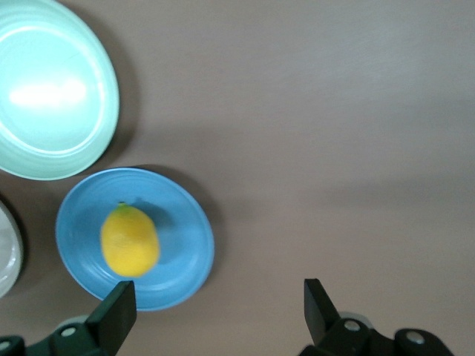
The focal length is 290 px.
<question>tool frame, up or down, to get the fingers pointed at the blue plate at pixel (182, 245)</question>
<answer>down</answer>
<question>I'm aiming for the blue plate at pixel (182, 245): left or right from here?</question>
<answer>left</answer>
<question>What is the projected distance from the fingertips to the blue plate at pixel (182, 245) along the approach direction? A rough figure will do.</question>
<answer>about 20 cm</answer>
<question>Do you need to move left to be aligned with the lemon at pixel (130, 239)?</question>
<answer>yes</answer>
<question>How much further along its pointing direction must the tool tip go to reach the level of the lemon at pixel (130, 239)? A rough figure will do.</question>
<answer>about 15 cm</answer>
